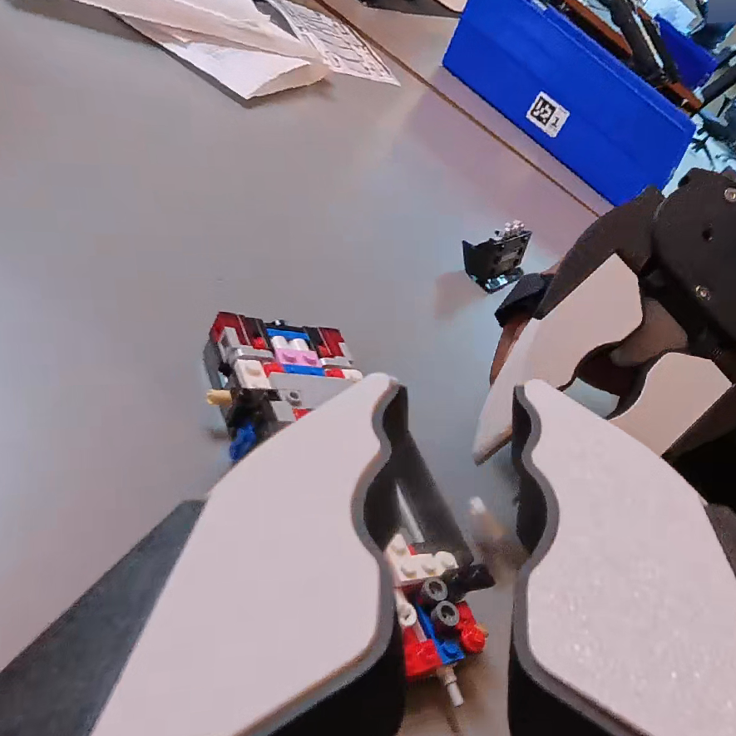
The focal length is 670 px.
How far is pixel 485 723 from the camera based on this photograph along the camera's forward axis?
0.621ft

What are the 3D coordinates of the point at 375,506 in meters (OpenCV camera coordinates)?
(0.002, 0.021, 0.098)

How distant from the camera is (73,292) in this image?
250 millimetres

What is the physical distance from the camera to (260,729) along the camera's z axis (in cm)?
6.3

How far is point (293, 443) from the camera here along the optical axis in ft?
0.351

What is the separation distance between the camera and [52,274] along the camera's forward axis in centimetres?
25.2

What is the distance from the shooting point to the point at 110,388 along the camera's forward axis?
22.5cm

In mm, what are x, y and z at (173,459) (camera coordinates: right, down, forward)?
(-57, 30, 214)

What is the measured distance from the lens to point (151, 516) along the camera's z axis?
196mm

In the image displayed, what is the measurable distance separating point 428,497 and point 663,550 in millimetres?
145

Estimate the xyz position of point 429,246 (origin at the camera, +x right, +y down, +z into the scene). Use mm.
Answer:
(42, -72, 423)

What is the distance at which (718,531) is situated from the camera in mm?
81

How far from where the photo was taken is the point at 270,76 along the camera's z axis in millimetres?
458
